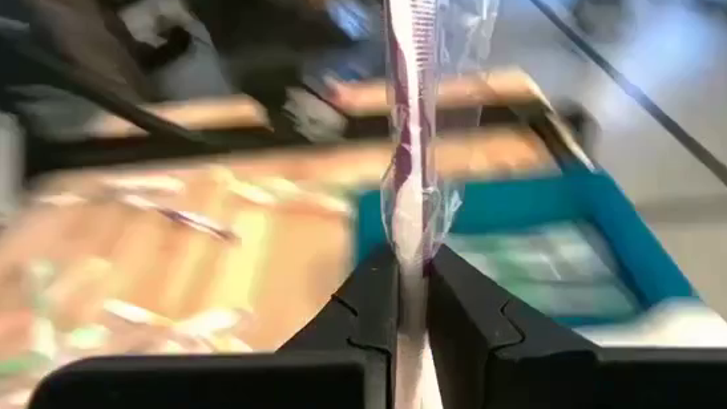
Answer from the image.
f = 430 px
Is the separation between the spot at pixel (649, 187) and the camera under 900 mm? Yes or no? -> no
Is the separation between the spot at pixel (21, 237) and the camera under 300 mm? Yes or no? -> no
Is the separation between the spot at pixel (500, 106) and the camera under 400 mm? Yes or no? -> no
